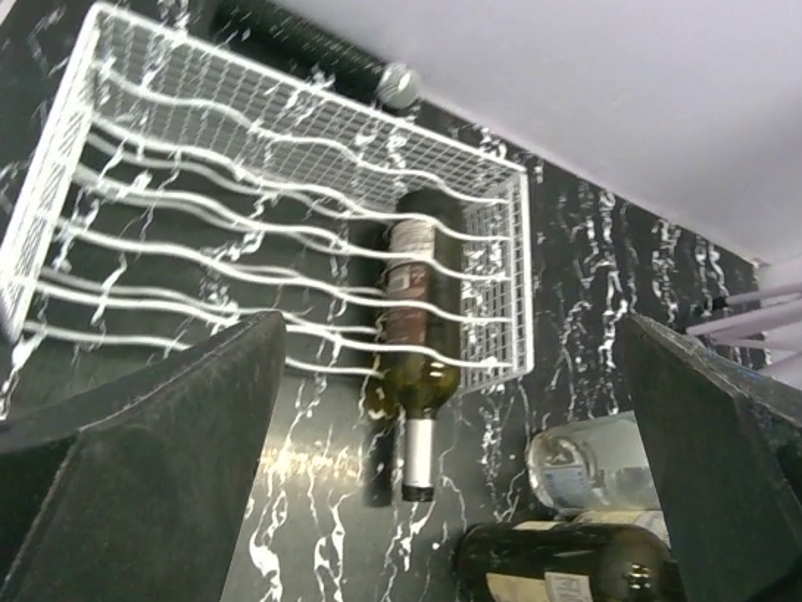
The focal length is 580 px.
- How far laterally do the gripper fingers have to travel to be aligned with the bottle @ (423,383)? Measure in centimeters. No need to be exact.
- It comes to 3 centimetres to the left.
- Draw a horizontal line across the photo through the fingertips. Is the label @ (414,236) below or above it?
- The label @ (414,236) appears above the fingertips in the photo.
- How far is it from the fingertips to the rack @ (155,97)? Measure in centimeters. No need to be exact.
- I estimate 42 centimetres.
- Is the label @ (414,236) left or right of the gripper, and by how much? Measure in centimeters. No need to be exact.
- 4 centimetres to the left or so.
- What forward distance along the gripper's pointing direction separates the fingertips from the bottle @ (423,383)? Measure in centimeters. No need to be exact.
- 16 centimetres ahead.
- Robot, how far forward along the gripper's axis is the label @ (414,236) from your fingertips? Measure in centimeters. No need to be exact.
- About 29 centimetres.
